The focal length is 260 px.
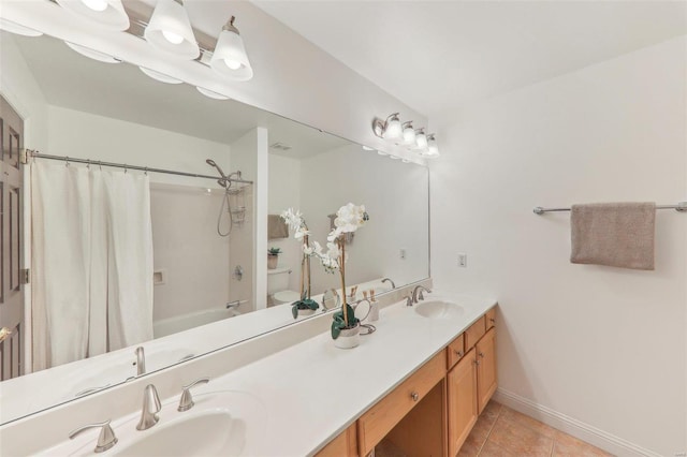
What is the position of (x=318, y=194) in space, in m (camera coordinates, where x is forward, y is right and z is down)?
(1.51, -0.15, -0.20)

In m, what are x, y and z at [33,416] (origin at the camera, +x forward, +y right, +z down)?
(0.68, -0.82, 0.50)

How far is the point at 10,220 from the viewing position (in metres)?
0.71

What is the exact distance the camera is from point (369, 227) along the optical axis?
1.89 m

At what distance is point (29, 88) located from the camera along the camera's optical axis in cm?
74

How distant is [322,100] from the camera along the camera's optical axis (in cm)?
153

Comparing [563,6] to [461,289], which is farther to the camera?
[461,289]

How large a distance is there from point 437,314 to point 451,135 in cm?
154

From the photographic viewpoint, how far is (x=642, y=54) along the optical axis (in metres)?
1.48

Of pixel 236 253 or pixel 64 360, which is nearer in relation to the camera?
pixel 64 360

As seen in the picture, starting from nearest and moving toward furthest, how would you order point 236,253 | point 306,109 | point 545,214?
1. point 236,253
2. point 306,109
3. point 545,214

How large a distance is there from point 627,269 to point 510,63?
144 cm

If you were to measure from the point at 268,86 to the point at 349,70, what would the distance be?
679 mm

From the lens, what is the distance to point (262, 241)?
4.15 ft

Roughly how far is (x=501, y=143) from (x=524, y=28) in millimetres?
812

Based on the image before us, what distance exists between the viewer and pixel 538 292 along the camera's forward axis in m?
1.84

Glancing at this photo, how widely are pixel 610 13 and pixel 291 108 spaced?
5.35 ft

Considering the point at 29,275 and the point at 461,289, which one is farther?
the point at 461,289

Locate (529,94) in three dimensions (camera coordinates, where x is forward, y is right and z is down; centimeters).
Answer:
(187, 136, -98)

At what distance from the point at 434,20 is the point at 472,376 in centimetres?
203

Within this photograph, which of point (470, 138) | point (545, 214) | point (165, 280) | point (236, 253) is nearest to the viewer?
point (165, 280)

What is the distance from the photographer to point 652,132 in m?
1.45

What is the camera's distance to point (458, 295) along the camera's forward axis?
2.17m
